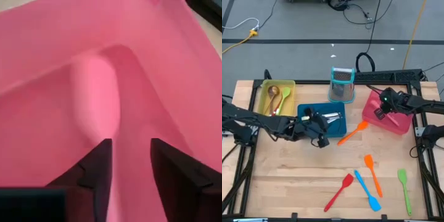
Centering the tool tip on the pink spatula near (95, 92) calls for a sideways translation of 2.4 centimetres left.
The up/down offset of the pink spatula near (95, 92) from the tool axis, in the gripper's own frame, is 1.4 centimetres up.
The along-axis distance from the fingertips to the pink spatula near (95, 92) works out to 5.9 centimetres.
